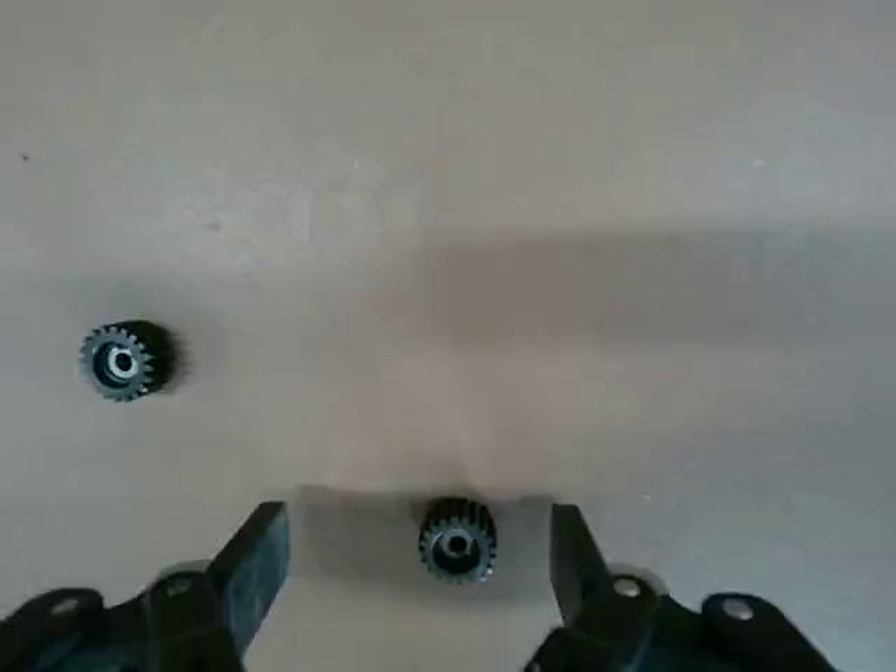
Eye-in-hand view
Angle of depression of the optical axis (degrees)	80°
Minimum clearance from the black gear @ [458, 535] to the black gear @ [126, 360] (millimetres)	82 millimeters
